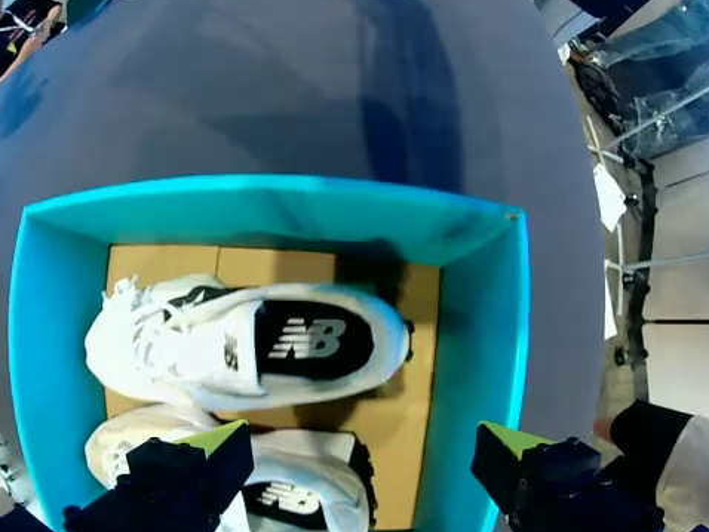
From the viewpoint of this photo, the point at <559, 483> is 1.9 inches away.
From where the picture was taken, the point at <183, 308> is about 7.7 inches away.
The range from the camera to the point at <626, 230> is 46.9 inches.
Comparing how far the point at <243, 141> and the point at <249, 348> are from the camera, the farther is the point at <243, 141>.
